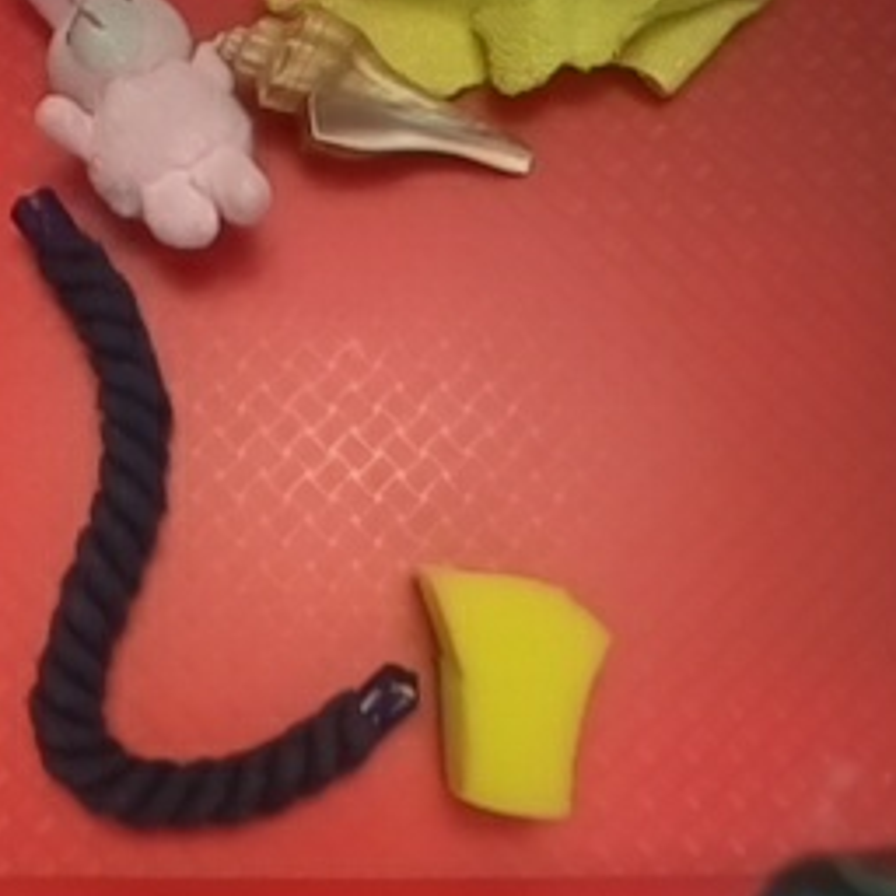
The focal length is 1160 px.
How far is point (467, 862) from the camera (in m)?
0.285
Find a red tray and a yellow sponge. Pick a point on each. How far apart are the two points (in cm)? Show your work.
Red tray: at (768, 362), depth ≈ 29.9 cm
Yellow sponge: at (512, 691), depth ≈ 27.8 cm
Offset in the image plane ≈ 11.0 cm
Depth offset = 29.9 - 27.8 = 2.1 cm
Total distance = sqrt(offset in the image plane^2 + depth offset^2) = sqrt(11.0^2 + 2.1^2) = 11.2 cm
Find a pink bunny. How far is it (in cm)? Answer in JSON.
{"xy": [145, 99], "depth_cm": 27.0}
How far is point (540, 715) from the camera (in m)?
0.279
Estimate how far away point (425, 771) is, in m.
0.286
